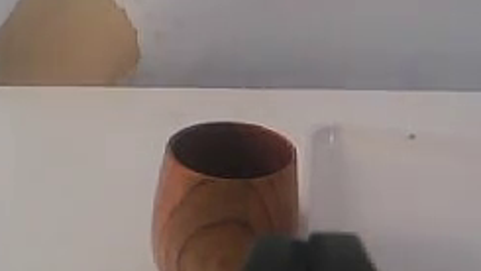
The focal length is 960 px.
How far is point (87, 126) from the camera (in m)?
0.576
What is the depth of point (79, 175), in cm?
51.7
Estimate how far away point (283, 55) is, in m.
0.662
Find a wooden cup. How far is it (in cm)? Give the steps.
Pixel: (195, 222)
Edge pixels: (154, 216), (297, 216)
Size in the image = 297 − 154 = 143 px
True size ≈ 6.1 cm
Distance = focal length × true size ÷ size in the image = 960 × 6.1 ÷ 143 = 41.0 cm
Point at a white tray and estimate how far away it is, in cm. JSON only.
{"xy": [474, 230], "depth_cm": 49.7}
